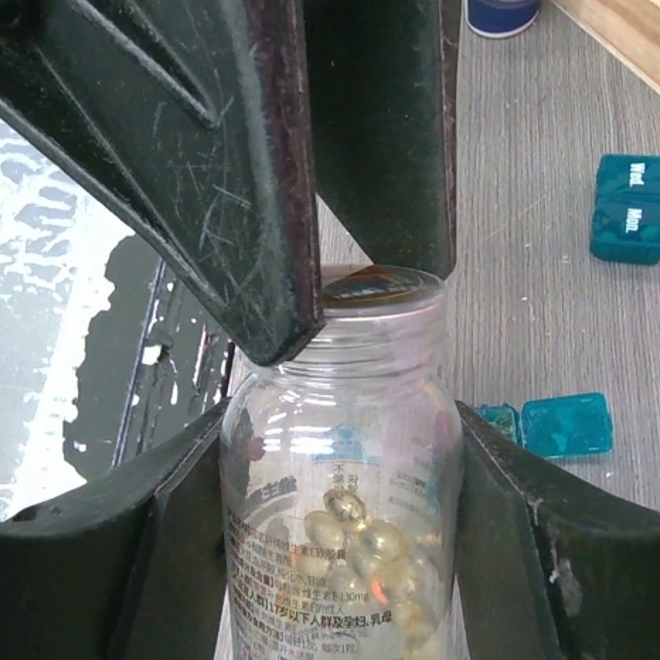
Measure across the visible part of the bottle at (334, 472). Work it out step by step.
True size ≈ 4.7 cm
Edges: (221, 472), (461, 472)
Size in pixels = 461 − 221 = 240 px
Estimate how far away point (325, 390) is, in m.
0.096
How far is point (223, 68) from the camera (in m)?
0.071
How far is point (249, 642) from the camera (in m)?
0.110
